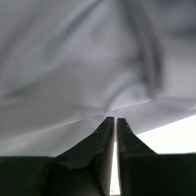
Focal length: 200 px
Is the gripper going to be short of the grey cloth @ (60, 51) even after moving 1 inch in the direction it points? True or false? true
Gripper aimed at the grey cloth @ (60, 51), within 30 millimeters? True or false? false
